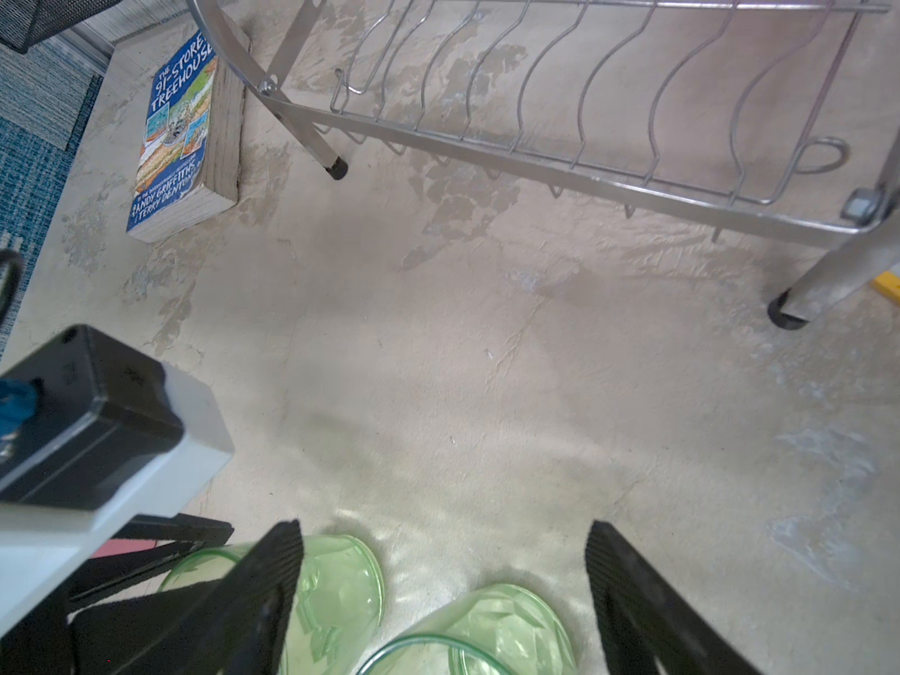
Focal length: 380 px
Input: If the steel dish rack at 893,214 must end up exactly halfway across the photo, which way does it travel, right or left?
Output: left
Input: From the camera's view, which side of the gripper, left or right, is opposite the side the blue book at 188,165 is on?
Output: right
